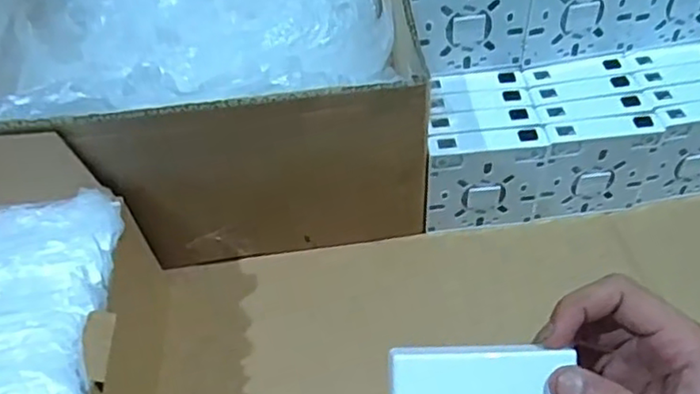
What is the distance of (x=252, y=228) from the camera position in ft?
1.524

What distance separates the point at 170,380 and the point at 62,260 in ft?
0.352

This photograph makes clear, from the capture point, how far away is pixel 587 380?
0.838 feet

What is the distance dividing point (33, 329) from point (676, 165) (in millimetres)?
449

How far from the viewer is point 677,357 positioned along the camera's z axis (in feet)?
0.863

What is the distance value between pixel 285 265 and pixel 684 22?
0.365 meters

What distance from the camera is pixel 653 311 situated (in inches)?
10.62

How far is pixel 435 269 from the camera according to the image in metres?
0.473

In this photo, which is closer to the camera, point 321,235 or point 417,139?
point 417,139

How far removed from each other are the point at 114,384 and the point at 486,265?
274 millimetres

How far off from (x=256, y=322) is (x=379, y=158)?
0.482ft

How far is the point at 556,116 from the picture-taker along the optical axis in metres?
0.443

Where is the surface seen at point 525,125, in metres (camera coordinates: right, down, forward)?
(0.126, -0.051, 0.437)

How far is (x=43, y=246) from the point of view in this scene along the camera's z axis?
1.225ft

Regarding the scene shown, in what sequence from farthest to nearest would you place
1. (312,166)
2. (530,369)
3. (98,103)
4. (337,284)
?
(337,284) → (312,166) → (98,103) → (530,369)

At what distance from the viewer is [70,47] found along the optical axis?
51.0 centimetres

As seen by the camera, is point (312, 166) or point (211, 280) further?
point (211, 280)

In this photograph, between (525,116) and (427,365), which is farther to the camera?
(525,116)

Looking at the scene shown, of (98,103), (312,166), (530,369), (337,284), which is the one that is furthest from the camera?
(337,284)

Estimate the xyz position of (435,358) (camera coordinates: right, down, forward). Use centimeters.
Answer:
(3.8, 7.2, 26.9)

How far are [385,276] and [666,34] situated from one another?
0.295 meters

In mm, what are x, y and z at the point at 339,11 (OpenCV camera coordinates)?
(-6, -139, 483)

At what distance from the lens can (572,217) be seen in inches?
19.07
